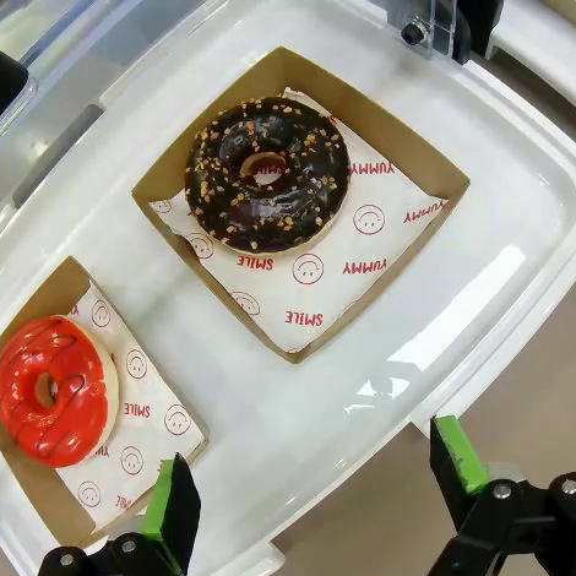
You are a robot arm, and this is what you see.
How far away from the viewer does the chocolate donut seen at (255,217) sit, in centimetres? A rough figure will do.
23 centimetres.
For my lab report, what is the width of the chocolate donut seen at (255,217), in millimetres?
89 millimetres.
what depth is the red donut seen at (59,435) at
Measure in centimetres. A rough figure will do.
24 centimetres.
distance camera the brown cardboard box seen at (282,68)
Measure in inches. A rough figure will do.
10 inches.
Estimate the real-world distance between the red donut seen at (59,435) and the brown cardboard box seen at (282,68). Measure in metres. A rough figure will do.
0.26 metres.
